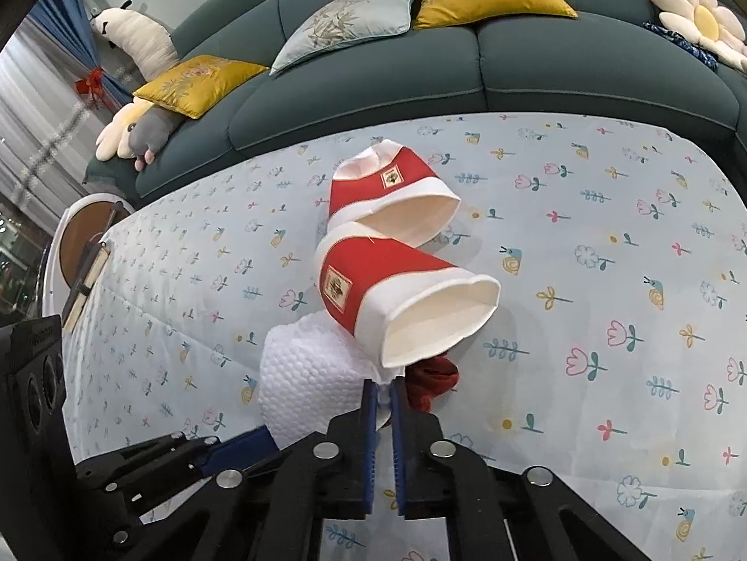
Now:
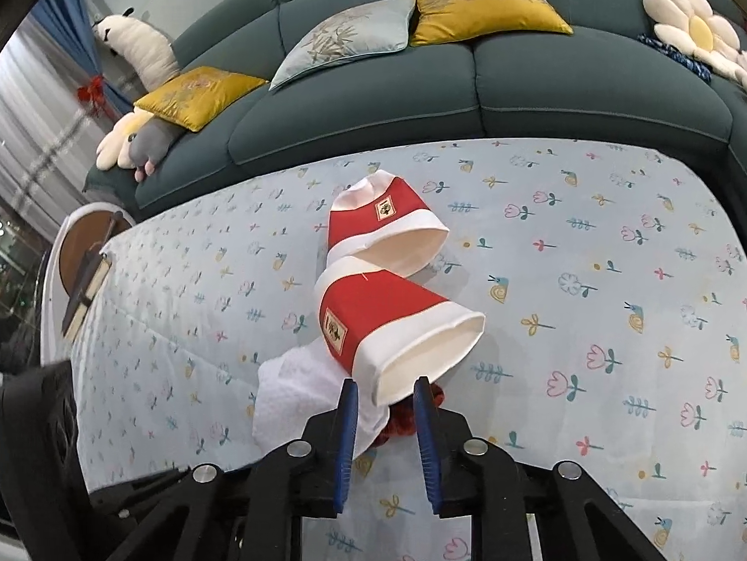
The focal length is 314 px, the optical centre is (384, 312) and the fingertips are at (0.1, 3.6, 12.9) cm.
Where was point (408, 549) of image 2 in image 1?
[415, 544]
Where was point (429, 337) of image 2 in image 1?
[440, 290]
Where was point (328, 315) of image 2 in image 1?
[331, 273]
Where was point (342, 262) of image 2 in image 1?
[345, 227]
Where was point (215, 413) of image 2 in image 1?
[210, 398]
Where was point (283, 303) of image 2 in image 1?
[281, 280]
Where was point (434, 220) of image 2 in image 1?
[443, 187]
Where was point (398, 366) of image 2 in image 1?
[406, 328]
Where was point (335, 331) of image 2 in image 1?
[338, 287]
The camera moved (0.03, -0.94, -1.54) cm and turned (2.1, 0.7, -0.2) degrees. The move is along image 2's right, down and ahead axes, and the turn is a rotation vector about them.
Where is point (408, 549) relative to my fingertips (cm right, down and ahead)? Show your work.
Same point in image 1: (415, 544)
Lens distortion: too large to triangulate
Depth by eye ≈ 13.9 cm
Right of the camera ≈ 1.4 cm
Down from the camera ≈ 13.3 cm
From the fingertips = (right, down, depth) − fingertips = (1.4, 13.3, 13.9) − (0.1, 3.6, 12.9) = (1.3, 9.7, 1.0) cm
Would the fingertips close on that exact spot? no
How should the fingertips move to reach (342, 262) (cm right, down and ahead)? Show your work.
Same point in image 1: (345, 227)
Lens distortion: too large to triangulate
Depth by eye ≈ 18.5 cm
Right of the camera = (x − centre x) × depth ÷ focal length = (342 − 384) × 18.5 ÷ 314 = -2.5 cm
Down from the camera = (y − centre y) × depth ÷ focal length = (262 − 312) × 18.5 ÷ 314 = -2.9 cm
From the fingertips = (right, down, depth) − fingertips = (-2.5, -2.9, 18.5) − (0.1, 3.6, 12.9) = (-2.6, -6.5, 5.6) cm
Would the fingertips close on that exact spot? no
